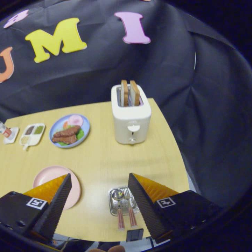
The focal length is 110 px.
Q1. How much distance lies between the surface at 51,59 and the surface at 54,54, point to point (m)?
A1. 0.043

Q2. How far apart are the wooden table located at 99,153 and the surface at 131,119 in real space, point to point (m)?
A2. 0.204

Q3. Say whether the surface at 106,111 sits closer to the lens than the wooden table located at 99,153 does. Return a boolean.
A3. false

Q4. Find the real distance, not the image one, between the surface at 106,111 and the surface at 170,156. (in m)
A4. 0.403

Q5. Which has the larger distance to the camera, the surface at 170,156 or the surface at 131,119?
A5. surface at 170,156

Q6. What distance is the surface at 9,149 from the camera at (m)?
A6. 0.361

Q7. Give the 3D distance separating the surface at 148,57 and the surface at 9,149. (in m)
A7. 1.044

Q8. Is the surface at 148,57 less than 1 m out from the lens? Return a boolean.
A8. true

